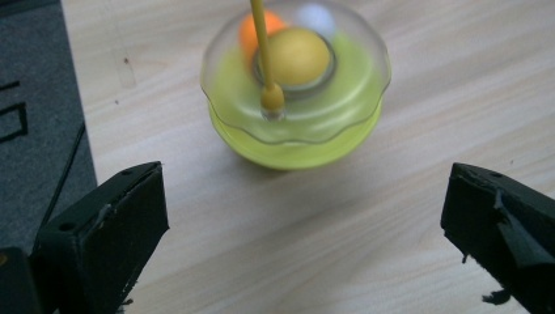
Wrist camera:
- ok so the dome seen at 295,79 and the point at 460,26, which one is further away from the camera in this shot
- The point at 460,26
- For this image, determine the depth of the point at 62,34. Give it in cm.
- 99.6 centimetres
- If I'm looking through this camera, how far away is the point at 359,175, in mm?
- 168 millimetres
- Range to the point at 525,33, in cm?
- 20.0 centimetres
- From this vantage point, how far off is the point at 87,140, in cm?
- 85.9 centimetres
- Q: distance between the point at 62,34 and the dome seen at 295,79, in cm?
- 123.5 centimetres
